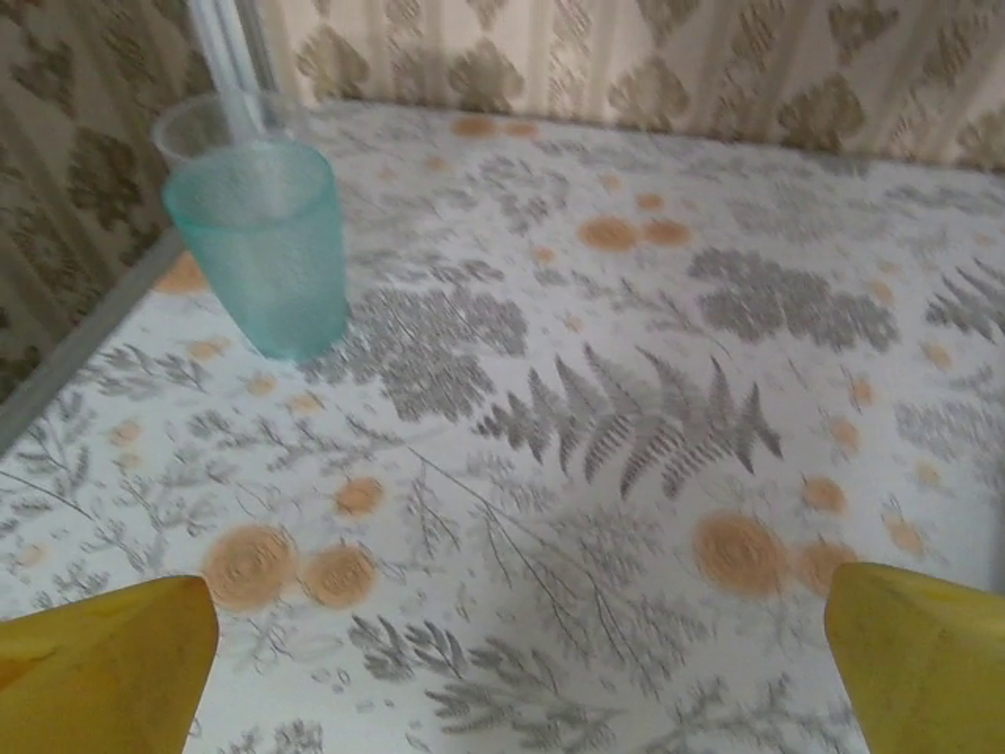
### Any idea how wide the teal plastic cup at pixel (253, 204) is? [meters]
0.070

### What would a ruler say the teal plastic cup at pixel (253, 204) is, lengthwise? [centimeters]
11.4

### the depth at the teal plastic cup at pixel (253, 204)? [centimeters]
32.9

